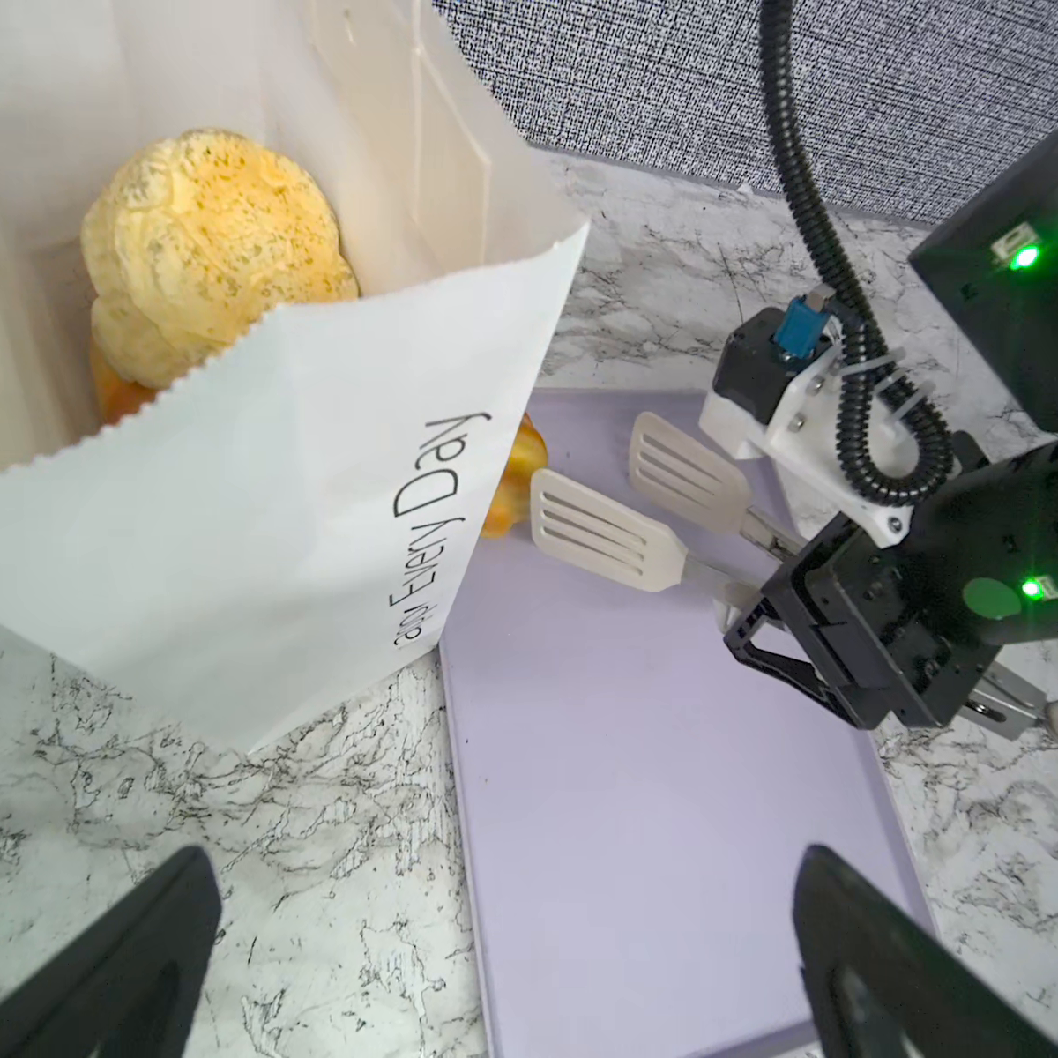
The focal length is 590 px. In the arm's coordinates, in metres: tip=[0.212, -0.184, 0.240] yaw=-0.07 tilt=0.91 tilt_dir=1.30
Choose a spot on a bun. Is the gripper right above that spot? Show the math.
Bun: at (207, 249)
Spot straight below the gripper: (379, 844)
Offset right in the picture ≈ -0.082 m
Offset up in the picture ≈ 0.166 m
Picture right, in the arm's axes = (cos(yaw), sin(yaw)) = (cos(-0.07), sin(-0.07)) = (0.998, -0.070)
Picture up, in the arm's axes = (-sin(yaw), cos(yaw)) = (0.070, 0.998)
Move = offset right × picture right + offset up × picture up = -0.082 × (0.998, -0.070) + 0.166 × (0.070, 0.998) = (-0.070, 0.171) m
New position = tip + move = (0.212, -0.184) + (-0.070, 0.171) = (0.142, -0.013) m
Distance to move = √((-0.070)² + 0.171²) = 0.185 m
Lined up (within 0.02 m)? 0.185 ≥ 0.02, so no
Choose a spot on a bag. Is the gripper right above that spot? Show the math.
Bag: at (225, 513)
Spot straight below the gripper: (379, 844)
Offset right in the picture ≈ -0.050 m
Offset up in the picture ≈ 0.056 m
Picture right, in the arm's axes = (cos(yaw), sin(yaw)) = (cos(-0.07), sin(-0.07)) = (0.998, -0.070)
Picture up, in the arm's axes = (-sin(yaw), cos(yaw)) = (0.070, 0.998)
Move = offset right × picture right + offset up × picture up = -0.050 × (0.998, -0.070) + 0.056 × (0.070, 0.998) = (-0.046, 0.059) m
New position = tip + move = (0.212, -0.184) + (-0.046, 0.059) = (0.166, -0.125) m
Distance to move = √((-0.046)² + 0.059²) = 0.075 m
Lined up (within 0.02 m)? 0.075 ≥ 0.02, so no
